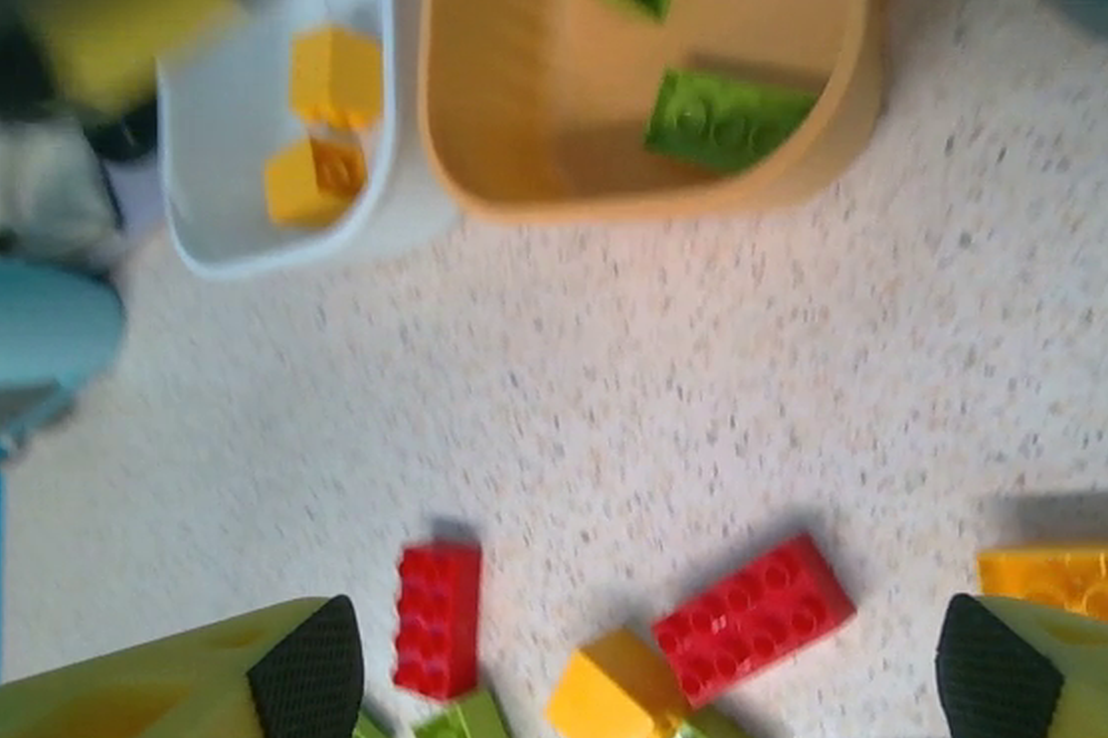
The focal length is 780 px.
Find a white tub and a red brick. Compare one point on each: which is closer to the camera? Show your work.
White tub: at (237, 239), depth ≈ 37.7 cm
Red brick: at (752, 617), depth ≈ 25.6 cm
Depths: 25.6 < 37.7
Closer to the camera: red brick
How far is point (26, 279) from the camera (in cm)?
47.2
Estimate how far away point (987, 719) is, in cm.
8.1
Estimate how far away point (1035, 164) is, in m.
0.236
